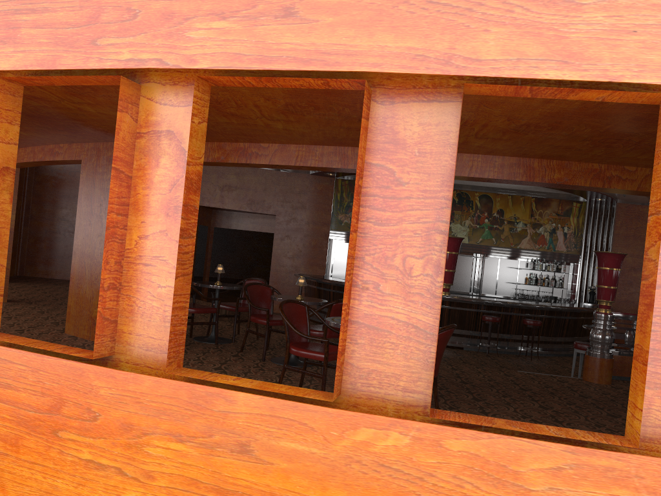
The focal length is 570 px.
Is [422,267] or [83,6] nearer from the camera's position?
[422,267]

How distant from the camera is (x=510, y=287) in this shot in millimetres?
14508

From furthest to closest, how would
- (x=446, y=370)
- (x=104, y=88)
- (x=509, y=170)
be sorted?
(x=446, y=370), (x=509, y=170), (x=104, y=88)

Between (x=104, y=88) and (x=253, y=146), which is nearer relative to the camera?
(x=104, y=88)

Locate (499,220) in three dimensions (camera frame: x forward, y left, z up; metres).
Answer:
(14.32, -4.24, 0.89)

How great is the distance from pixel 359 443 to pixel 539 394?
166 inches

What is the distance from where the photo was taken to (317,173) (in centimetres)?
1399

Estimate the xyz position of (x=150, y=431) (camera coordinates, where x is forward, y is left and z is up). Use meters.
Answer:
(2.72, 0.86, -0.83)

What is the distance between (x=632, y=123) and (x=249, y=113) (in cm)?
260

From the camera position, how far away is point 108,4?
2.85 meters

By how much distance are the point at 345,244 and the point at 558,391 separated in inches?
351

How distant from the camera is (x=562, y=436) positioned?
238cm

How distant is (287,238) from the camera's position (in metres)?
14.4

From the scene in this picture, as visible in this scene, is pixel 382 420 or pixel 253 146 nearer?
pixel 382 420

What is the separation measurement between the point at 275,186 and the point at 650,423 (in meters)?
12.5

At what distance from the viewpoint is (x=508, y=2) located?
2.36m

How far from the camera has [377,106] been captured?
8.80ft

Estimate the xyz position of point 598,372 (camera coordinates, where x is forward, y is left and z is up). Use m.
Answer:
(7.03, -3.29, -1.43)

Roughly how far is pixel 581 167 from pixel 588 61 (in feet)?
9.14

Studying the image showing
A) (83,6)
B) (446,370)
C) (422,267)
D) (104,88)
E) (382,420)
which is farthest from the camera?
(446,370)

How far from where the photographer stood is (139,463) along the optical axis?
2.73 m

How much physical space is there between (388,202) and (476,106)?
1225mm

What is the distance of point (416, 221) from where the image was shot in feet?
8.65
